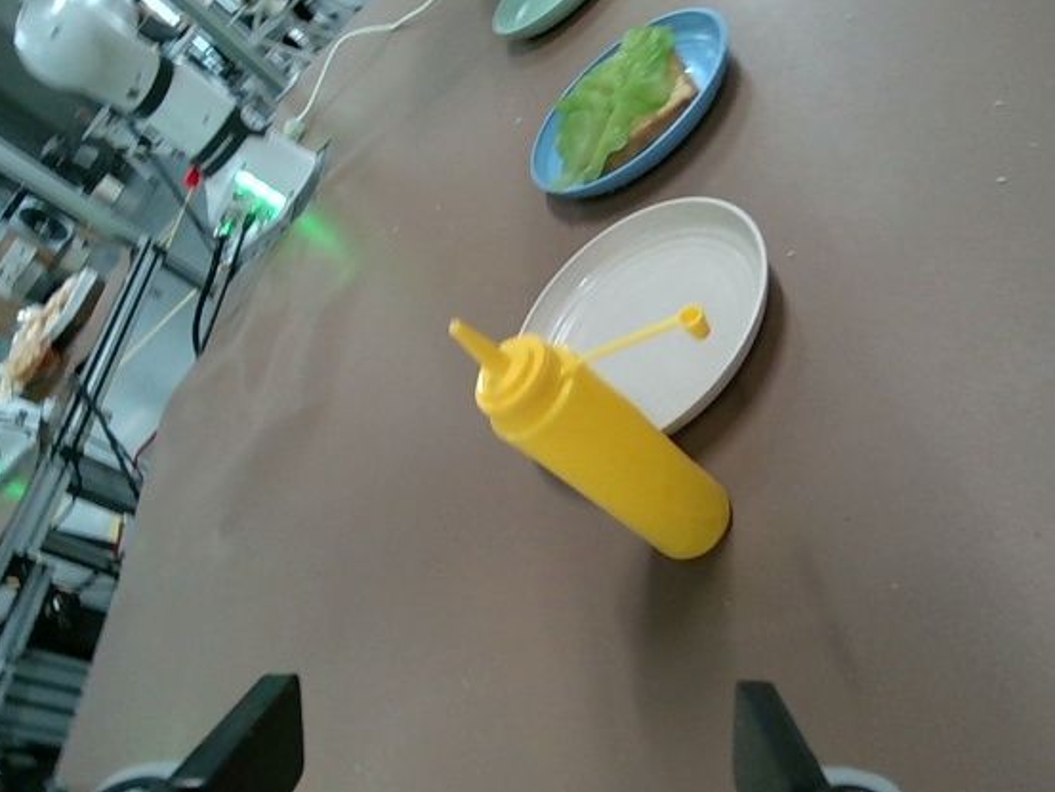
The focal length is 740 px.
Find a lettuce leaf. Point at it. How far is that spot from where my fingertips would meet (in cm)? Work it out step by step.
Where the fingertips would meet: at (524, 695), depth ≈ 16.4 cm
Lettuce leaf: at (630, 84), depth ≈ 59.8 cm
Ahead = object depth − fingertip depth = 59.8 − 16.4 = 43.4 cm
Right of the fingertips ≈ 5.7 cm
Down from the fingertips ≈ -33.8 cm
Distance = √(ahead² + right² + down²) = √(43.4² + 5.7² + (-33.8)²) = 55.3 cm
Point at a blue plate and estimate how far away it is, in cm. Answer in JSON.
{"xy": [703, 37], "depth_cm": 61.5}
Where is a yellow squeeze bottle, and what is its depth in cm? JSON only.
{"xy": [550, 405], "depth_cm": 29.0}
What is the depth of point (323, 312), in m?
0.875
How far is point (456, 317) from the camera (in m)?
0.667
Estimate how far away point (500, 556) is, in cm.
47.5
